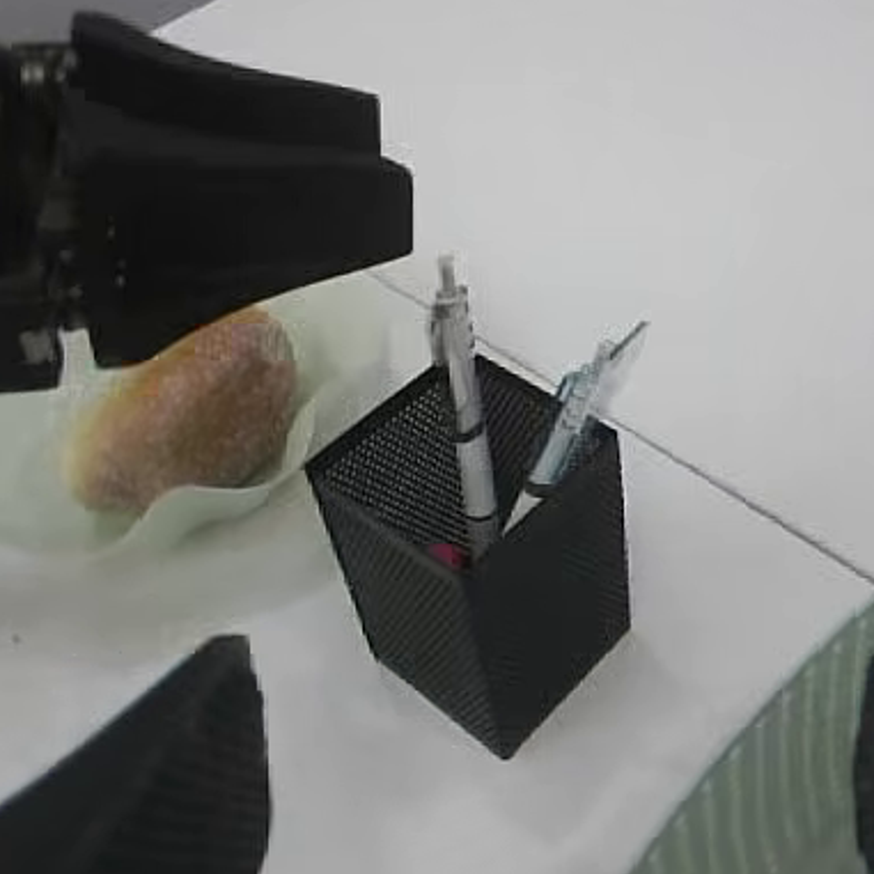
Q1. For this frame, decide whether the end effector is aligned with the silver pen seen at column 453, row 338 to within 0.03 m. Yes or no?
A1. no

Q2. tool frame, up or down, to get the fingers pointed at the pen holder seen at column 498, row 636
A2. down

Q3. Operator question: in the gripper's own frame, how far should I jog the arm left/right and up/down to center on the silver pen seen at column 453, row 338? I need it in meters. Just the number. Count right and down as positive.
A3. [-0.029, 0.053]

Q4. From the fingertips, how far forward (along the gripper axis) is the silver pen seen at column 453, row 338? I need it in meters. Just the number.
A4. 0.247

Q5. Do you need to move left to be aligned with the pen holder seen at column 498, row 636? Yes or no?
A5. yes

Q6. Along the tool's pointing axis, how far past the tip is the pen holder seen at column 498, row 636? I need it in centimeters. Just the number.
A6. 18.8

